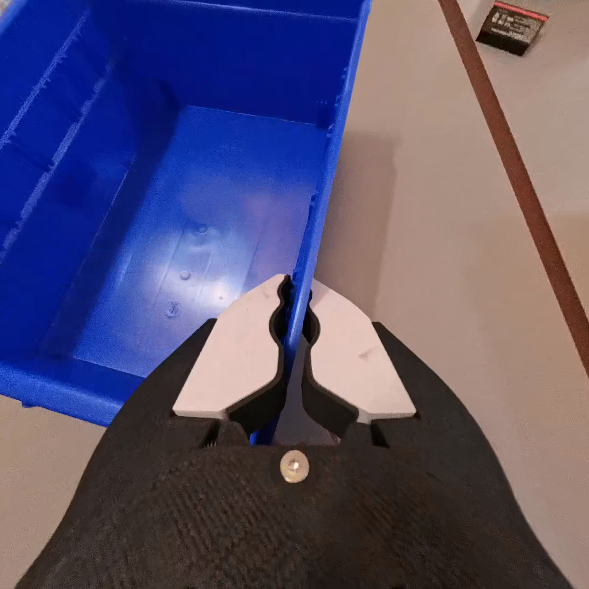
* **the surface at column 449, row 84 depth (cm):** 25
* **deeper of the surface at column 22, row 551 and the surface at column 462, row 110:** surface at column 462, row 110
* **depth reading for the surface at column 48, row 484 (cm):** 18
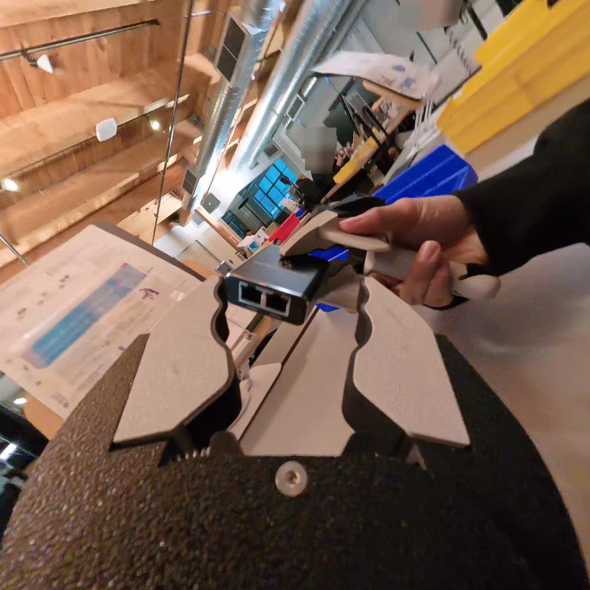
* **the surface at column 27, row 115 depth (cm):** 266
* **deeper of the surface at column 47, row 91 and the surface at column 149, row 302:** surface at column 47, row 91
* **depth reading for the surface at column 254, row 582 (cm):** 4
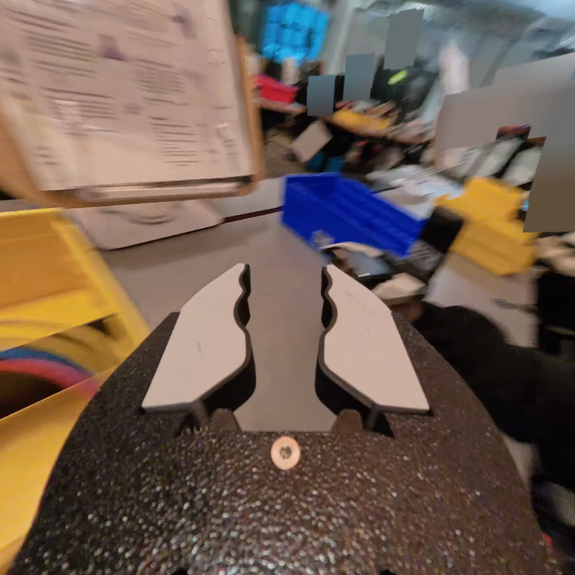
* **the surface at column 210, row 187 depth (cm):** 37
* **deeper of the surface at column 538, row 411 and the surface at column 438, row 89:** surface at column 438, row 89
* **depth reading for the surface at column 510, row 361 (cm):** 30
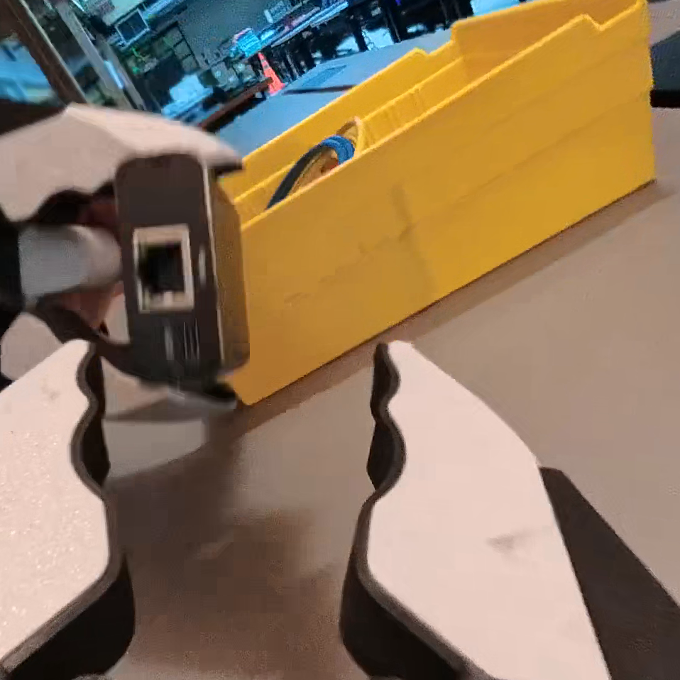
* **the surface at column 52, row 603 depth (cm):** 6
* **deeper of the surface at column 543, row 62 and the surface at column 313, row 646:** surface at column 543, row 62
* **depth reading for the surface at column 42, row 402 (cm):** 9
